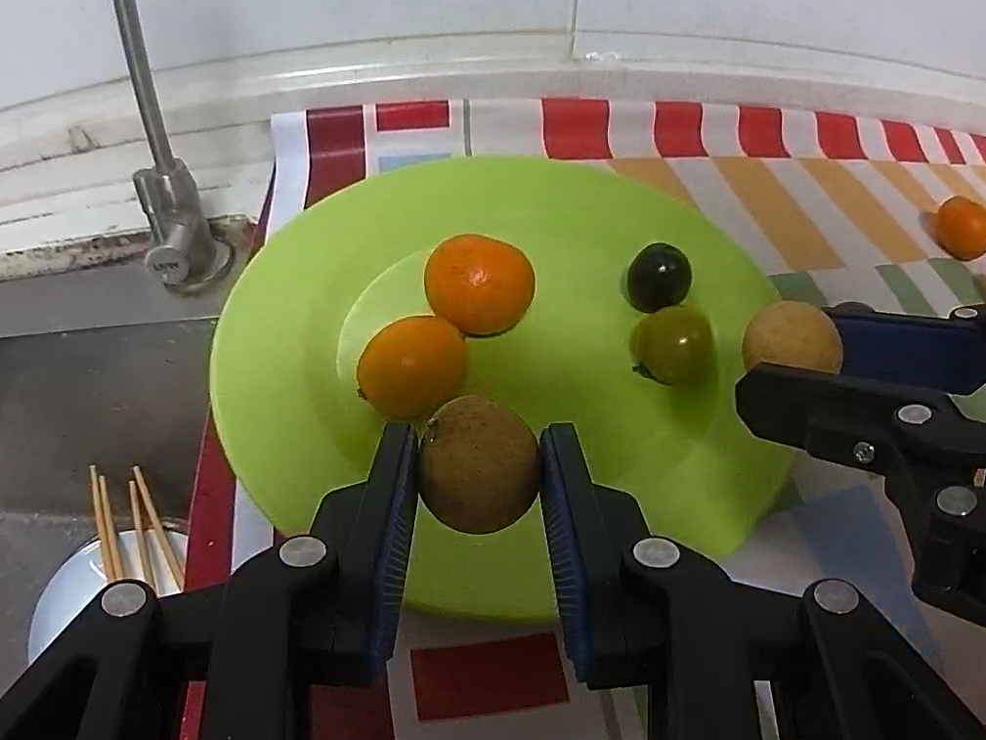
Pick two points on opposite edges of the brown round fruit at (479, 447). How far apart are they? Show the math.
Actual size ≈ 2.8 cm
Opposite edges: (479, 396), (479, 535)
Size in the image = 535 - 396 = 139 px
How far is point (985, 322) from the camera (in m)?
0.104
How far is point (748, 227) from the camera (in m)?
0.298
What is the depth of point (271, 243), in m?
0.245
